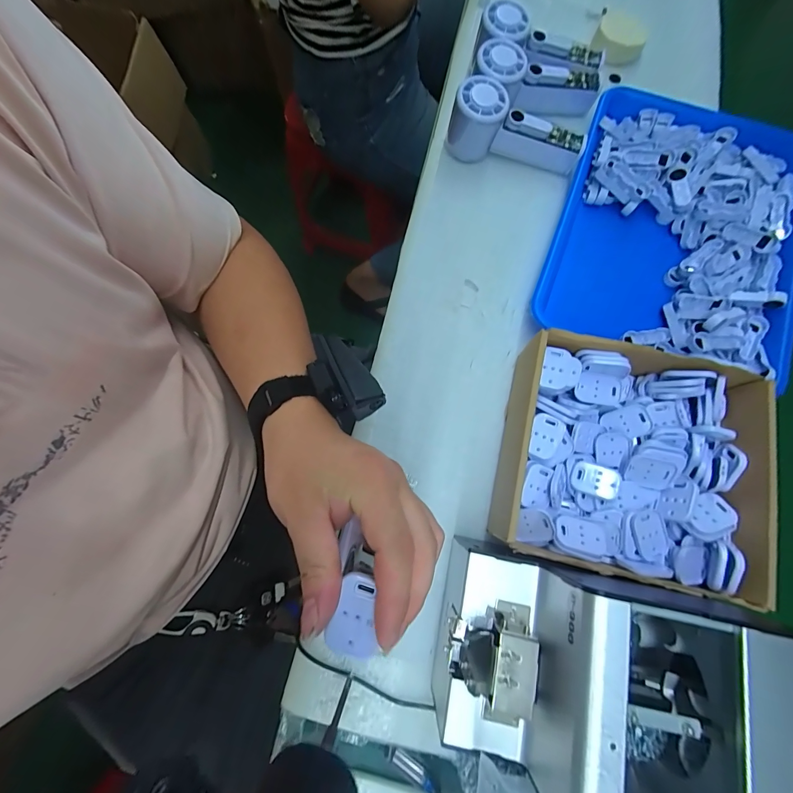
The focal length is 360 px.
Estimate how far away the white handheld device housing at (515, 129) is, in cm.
41.4
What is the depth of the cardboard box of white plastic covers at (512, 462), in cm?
32.2
